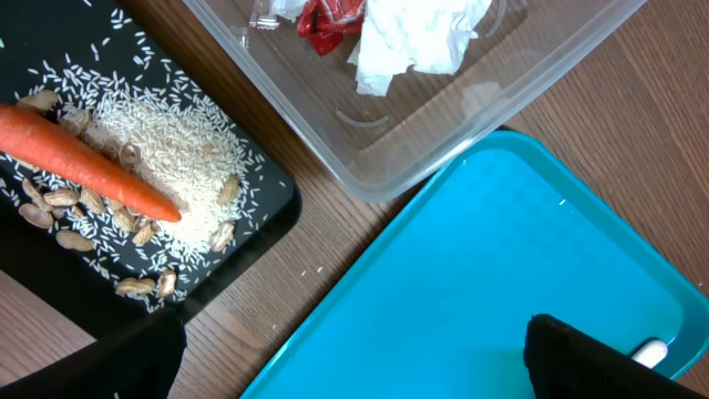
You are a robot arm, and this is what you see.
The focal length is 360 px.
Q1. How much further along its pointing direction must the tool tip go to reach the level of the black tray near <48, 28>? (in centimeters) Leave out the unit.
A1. 19.1

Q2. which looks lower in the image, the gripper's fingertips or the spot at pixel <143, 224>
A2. the gripper's fingertips

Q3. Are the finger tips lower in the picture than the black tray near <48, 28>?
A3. yes

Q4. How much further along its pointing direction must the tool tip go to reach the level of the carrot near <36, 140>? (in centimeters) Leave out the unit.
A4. 14.8

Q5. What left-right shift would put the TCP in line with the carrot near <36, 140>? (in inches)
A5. 8.0 left

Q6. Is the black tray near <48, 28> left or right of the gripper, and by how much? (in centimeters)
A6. 20.4 left

